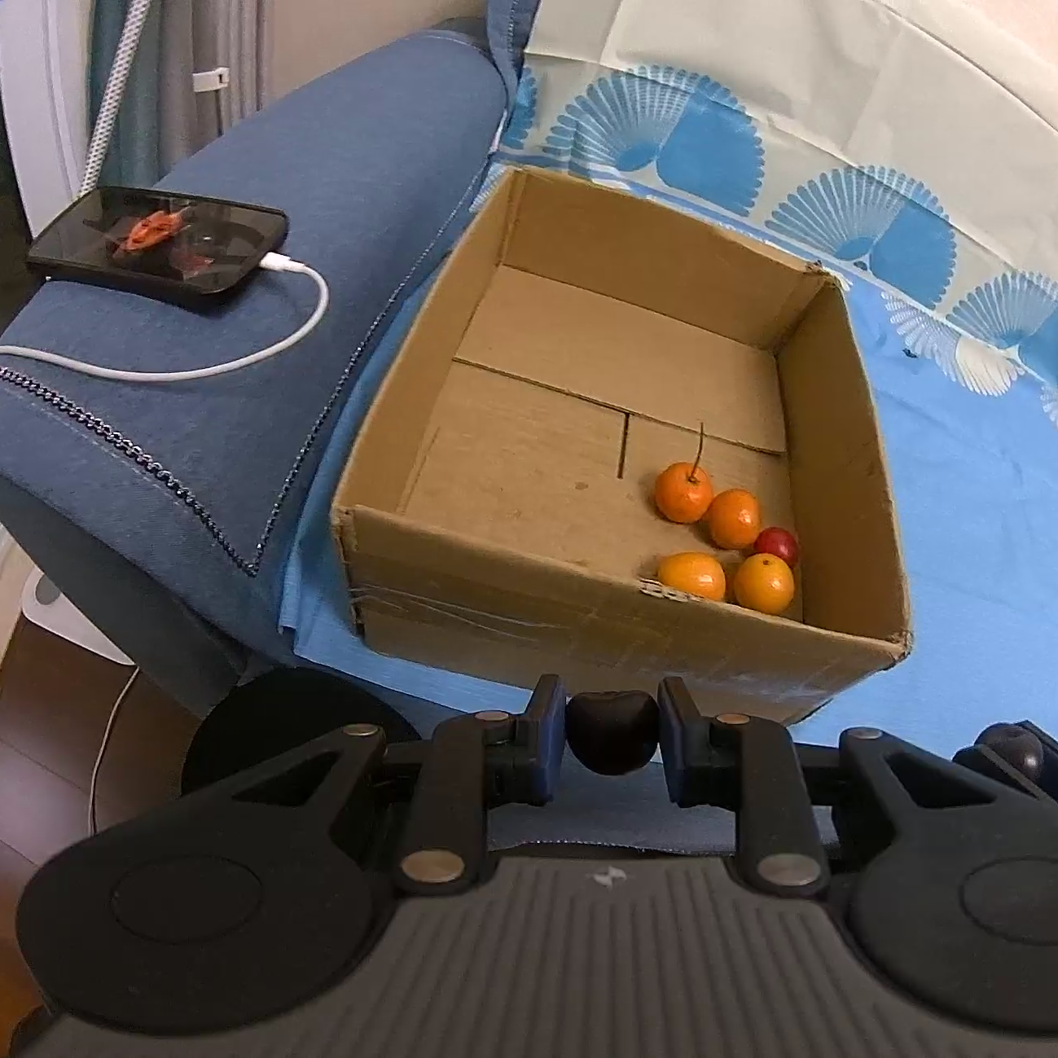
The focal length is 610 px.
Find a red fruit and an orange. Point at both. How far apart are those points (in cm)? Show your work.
Red fruit: at (773, 541), depth ≈ 38.1 cm
Orange: at (763, 581), depth ≈ 35.3 cm
Difference across the image ≈ 2.8 cm
Depth difference = 38.1 − 35.3 = 2.8 cm
Distance = √(difference across the image² + depth difference²) = √(2.8² + 2.8²) = 4.0 cm
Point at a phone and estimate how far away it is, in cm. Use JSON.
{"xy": [189, 251], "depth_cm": 22.0}
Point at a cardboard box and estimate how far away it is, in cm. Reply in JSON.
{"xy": [587, 324], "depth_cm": 47.3}
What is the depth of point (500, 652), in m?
0.308
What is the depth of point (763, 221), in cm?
66.3
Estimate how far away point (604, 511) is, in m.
0.388
